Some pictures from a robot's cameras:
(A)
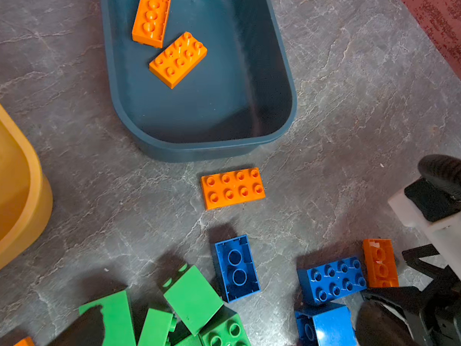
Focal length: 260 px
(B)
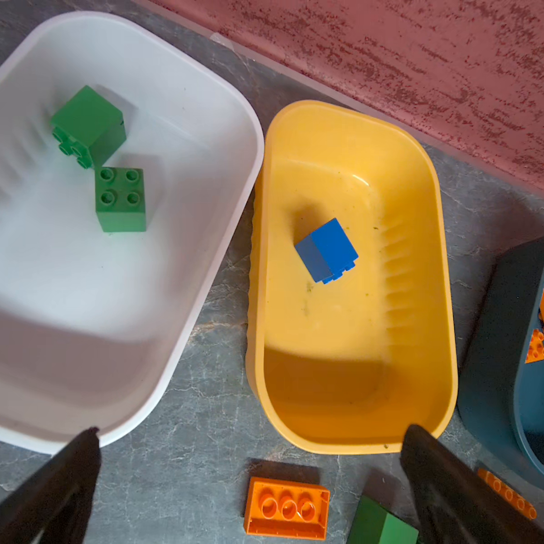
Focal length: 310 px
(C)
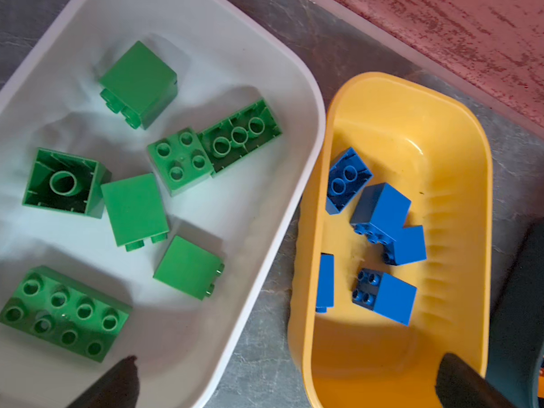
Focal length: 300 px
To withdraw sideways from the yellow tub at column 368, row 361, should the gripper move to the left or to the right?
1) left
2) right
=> 1
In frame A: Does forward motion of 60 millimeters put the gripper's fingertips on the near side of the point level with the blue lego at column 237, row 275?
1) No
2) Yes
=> 2
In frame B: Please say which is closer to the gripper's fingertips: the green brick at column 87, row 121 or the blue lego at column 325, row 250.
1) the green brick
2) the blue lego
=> 2
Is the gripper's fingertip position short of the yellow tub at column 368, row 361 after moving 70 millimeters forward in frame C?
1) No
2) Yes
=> 2
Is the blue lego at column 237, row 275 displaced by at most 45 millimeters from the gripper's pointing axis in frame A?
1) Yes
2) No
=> 2
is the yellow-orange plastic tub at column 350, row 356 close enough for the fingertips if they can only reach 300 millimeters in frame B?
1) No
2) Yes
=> 2
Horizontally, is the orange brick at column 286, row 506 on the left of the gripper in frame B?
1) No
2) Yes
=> 1
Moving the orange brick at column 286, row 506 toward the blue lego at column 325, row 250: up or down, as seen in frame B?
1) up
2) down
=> 1
